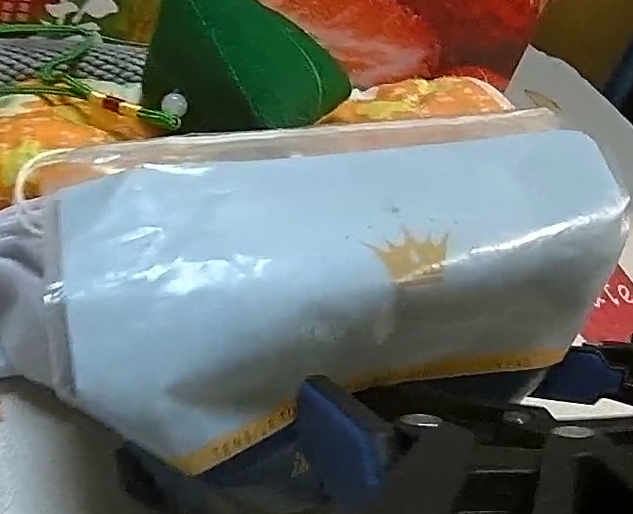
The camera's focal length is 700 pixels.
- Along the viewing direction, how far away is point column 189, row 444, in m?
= 0.147
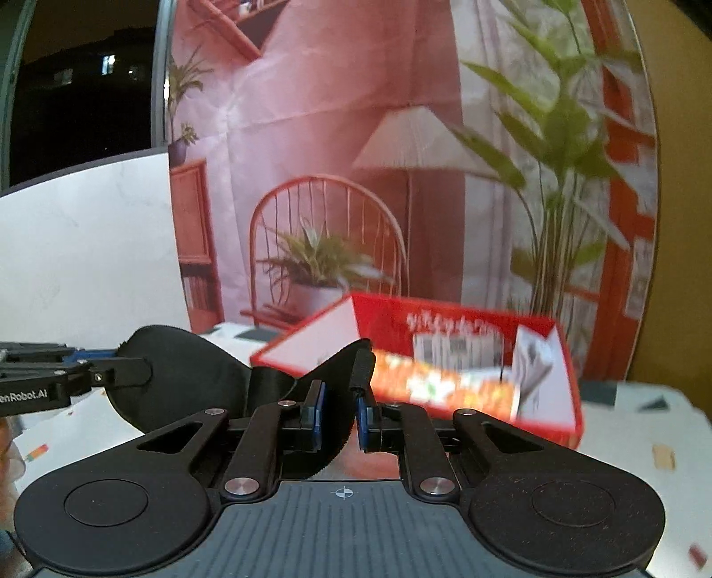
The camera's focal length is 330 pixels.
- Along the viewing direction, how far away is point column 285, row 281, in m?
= 0.818
